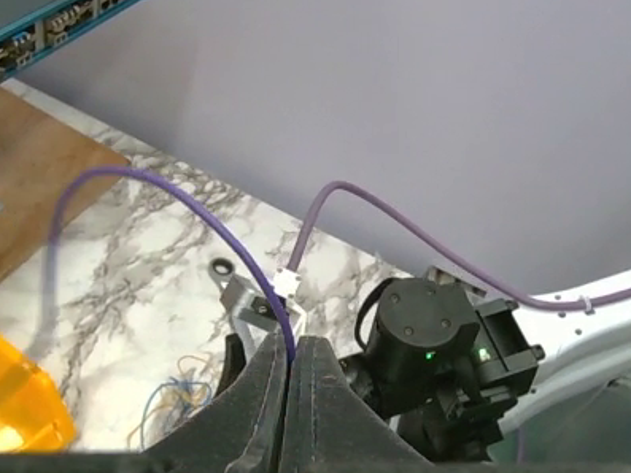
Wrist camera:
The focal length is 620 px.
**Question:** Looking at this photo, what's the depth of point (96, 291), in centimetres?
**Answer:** 70.0

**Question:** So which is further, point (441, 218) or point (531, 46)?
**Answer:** point (441, 218)

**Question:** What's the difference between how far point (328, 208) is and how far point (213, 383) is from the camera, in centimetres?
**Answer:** 22.4

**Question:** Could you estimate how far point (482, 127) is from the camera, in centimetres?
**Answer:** 75.6

